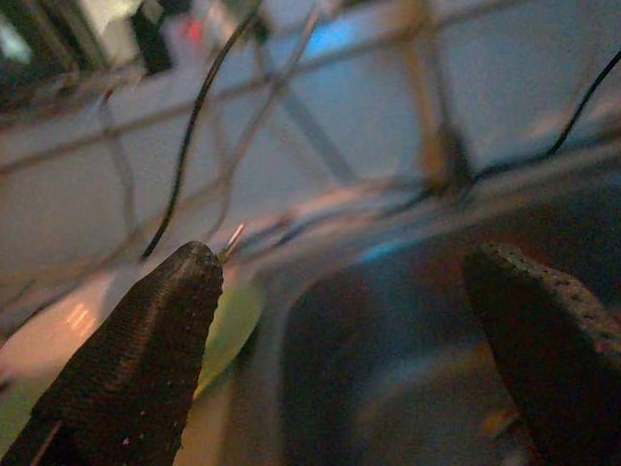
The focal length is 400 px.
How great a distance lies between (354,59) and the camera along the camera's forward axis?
0.439 metres

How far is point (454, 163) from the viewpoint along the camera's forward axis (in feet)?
1.420

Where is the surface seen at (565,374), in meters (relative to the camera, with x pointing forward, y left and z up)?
(0.067, -0.043, -0.023)

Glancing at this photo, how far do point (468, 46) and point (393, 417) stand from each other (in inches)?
17.04

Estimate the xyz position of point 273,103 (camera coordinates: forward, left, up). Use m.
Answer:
(0.443, 0.042, 0.149)

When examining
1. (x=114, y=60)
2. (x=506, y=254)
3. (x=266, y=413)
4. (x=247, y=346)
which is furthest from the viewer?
(x=114, y=60)

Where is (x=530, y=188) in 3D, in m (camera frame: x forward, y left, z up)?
(0.454, -0.255, 0.055)

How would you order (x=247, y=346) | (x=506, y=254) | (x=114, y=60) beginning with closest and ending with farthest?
(x=506, y=254) < (x=247, y=346) < (x=114, y=60)

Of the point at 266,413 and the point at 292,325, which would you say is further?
the point at 292,325

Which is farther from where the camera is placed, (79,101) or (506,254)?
(79,101)

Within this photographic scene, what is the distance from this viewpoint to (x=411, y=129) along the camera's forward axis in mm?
481

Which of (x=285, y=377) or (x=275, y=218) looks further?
(x=275, y=218)

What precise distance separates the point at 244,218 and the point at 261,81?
6.71 inches

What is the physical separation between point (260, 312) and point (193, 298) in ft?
0.912

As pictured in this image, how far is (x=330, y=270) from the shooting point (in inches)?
16.80

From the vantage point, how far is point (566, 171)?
1.522ft

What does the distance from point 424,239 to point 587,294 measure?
14.79 inches

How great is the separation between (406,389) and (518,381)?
0.405 meters

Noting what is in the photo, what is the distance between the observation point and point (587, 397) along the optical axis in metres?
0.062

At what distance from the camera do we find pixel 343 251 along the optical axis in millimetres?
452

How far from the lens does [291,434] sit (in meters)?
0.262

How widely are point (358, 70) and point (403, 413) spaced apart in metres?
0.385

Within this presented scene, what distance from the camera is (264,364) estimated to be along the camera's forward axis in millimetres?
305
